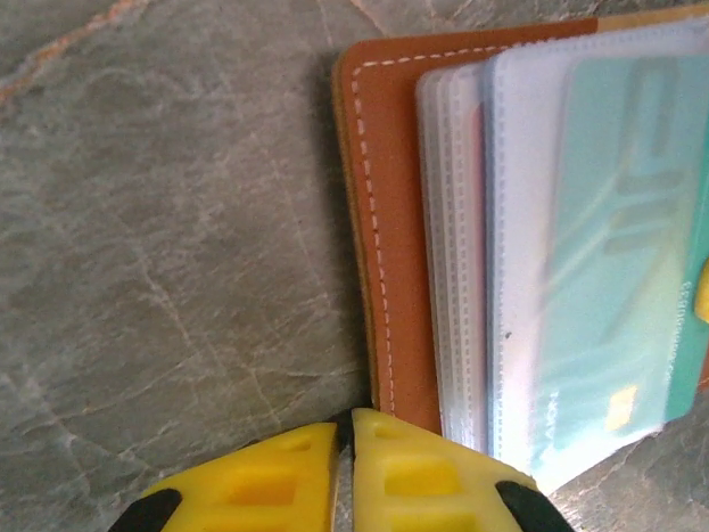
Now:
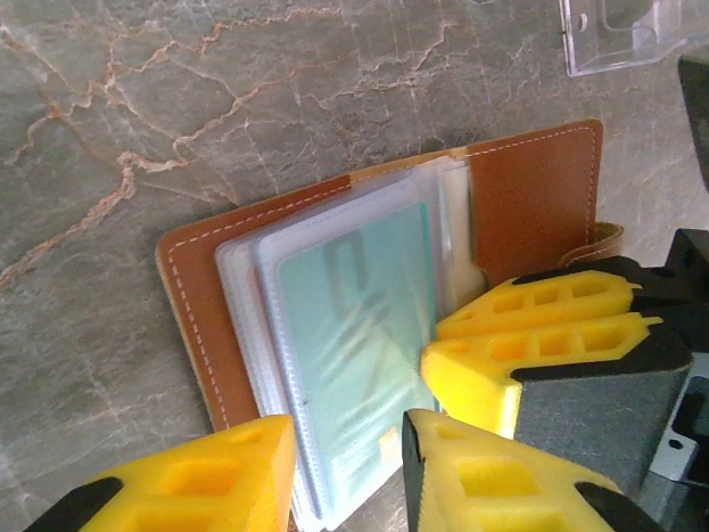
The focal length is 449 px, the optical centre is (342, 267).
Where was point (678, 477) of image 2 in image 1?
out of view
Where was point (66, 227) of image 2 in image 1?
[87, 17]
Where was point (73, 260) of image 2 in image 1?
[104, 79]
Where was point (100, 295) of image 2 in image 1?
[151, 145]
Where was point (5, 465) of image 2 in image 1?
[36, 394]
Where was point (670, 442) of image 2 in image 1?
out of view
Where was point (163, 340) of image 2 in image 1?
[249, 227]
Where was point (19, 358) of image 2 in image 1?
[37, 237]
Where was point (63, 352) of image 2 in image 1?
[101, 233]
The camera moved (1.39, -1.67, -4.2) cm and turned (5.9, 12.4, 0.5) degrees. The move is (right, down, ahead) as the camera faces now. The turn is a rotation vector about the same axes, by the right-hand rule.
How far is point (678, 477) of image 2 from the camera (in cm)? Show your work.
In image 1: out of view, so can't triangulate
Depth by eye ≈ 11.5 cm
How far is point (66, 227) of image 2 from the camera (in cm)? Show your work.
In image 1: (87, 17)
Lens distortion: small
With the camera's turn undone = (87, 17) rotated by (-5.9, -12.4, -0.5) degrees = (-44, 43)
Shift in y = 43 - 227 = -184 px
Pixels from centre = 43 - 267 = -224 px
Depth = (focal length × move down - pixels from centre × move ahead) / shift = (449 × (-1.67) - (-224) × (-4.2)) / (-184) = (-749.83 - 940.8) / (-184) = -1690.63 / (-184) = 9.2 cm
